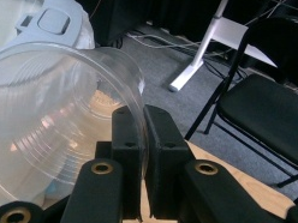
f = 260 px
1. The surface at (271, 145) and the surface at (275, 12): which of them is farther from the lens?
(A) the surface at (275, 12)
(B) the surface at (271, 145)
A
2. What's the distance to the surface at (257, 85) from the camera position?
(A) 1079 mm
(B) 2323 mm
(C) 501 mm
A
3. Is the surface at (212, 90) or is the surface at (36, 6) the farther one from the camera?
(A) the surface at (212, 90)
(B) the surface at (36, 6)
A
4. Let me know the depth of the surface at (279, 184).
(A) 2348 mm
(B) 1319 mm
B
5. From where this photo was taken, how far away is the surface at (157, 204)?
(A) 53 mm
(B) 82 mm
B
